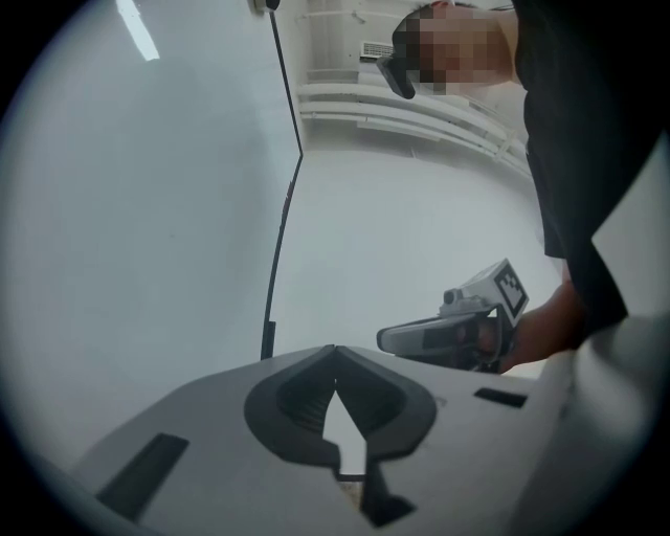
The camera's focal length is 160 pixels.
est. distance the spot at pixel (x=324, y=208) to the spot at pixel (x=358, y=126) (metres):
0.978
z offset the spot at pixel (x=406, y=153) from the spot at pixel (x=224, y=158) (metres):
1.143
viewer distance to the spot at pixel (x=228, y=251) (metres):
0.210
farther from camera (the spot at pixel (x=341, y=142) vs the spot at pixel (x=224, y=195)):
spot at pixel (x=341, y=142)
